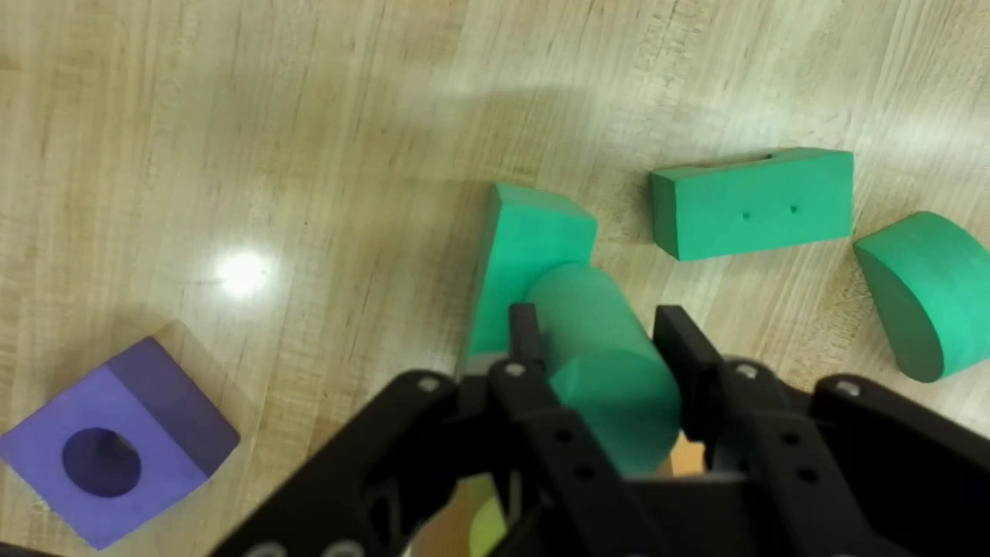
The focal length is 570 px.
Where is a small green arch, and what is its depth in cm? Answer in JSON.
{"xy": [765, 210], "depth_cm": 24.4}
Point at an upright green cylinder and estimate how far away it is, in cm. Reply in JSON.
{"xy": [619, 406], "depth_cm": 13.8}
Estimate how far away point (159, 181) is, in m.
0.283
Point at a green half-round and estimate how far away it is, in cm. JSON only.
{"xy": [944, 286], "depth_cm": 25.3}
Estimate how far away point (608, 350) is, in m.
0.136
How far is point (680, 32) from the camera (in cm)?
26.2
